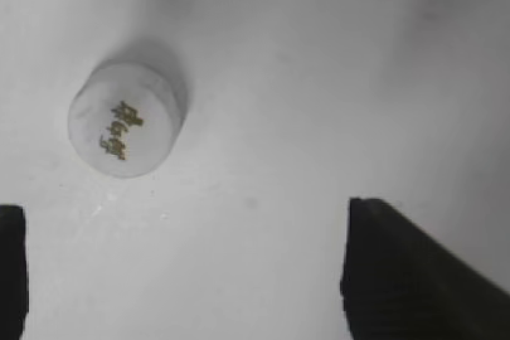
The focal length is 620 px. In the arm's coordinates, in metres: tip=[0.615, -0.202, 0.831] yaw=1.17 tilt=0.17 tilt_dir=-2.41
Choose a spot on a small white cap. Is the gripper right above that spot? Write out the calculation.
Small white cap: at (124, 121)
Where the gripper would land: (213, 136)
Gap right in the image ≈ -0.023 m
Gap up in the image ≈ 0.009 m
Image right, in the arm's axes = (cos(yaw), sin(yaw)) = (cos(1.17), sin(1.17)) = (0.390, 0.921)
Image up, in the arm's axes = (-sin(yaw), cos(yaw)) = (-0.921, 0.390)
Move = gap right × image right + gap up × image up = -0.023 × (0.390, 0.921) + 0.009 × (-0.921, 0.390) = (-0.017, -0.018) m
Goal = tip + move = (0.615, -0.202) + (-0.017, -0.018) = (0.598, -0.220) m
Distance to move = √((-0.017)² + (-0.018)²) = 0.025 m
Lined up (within 0.02 m)? 0.025 ≥ 0.02, so no
